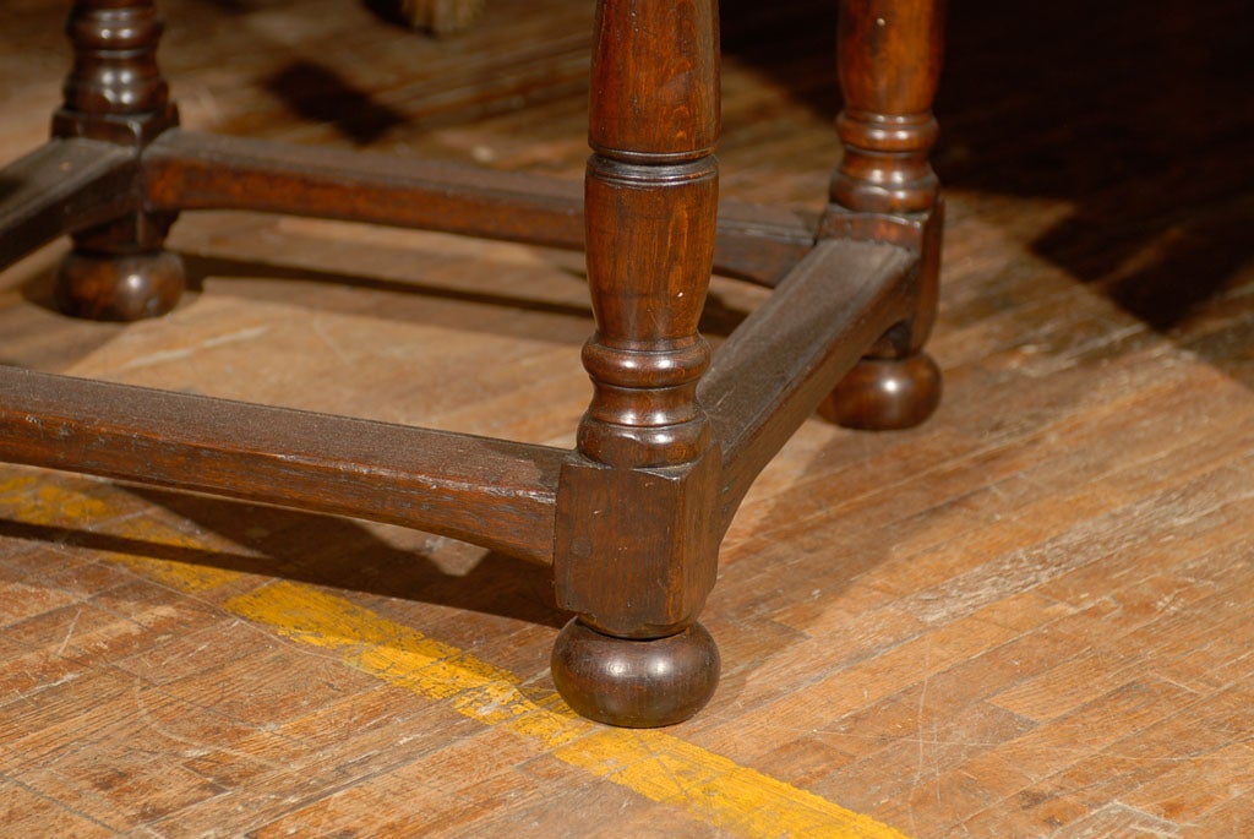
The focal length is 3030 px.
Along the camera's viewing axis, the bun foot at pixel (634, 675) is 1119 millimetres out.
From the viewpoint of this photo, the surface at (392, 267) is 1657 millimetres away.
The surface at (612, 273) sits 1087 millimetres from the camera.
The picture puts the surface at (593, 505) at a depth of 1112 millimetres.
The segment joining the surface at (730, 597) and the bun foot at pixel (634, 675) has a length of 125 millimetres.
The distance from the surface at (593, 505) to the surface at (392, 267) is 568 millimetres.
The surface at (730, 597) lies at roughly 1236 millimetres from the camera.
